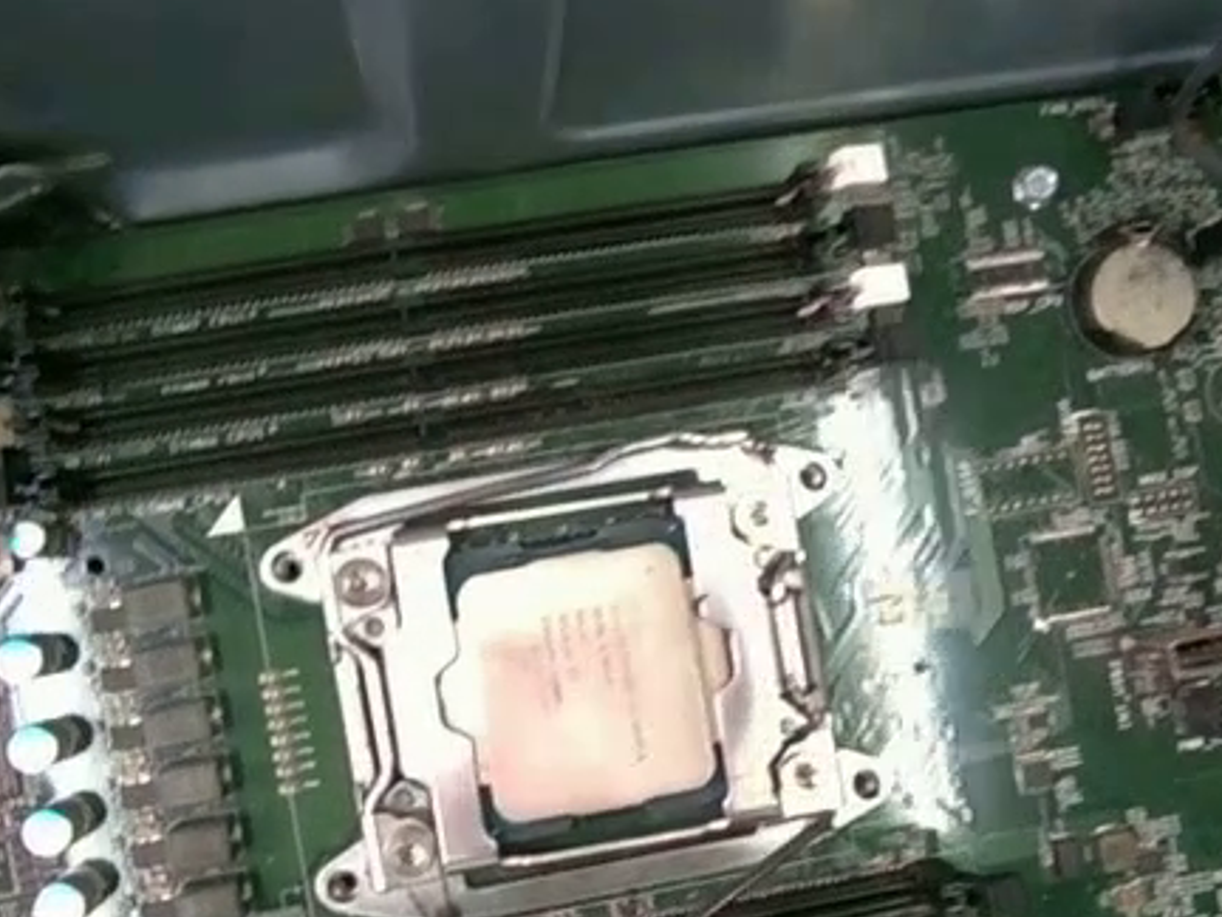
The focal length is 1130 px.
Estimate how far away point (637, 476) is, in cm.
19.7
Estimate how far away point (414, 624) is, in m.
0.190
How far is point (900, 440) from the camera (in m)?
0.204
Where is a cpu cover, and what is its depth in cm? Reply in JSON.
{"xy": [776, 612], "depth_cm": 19.6}
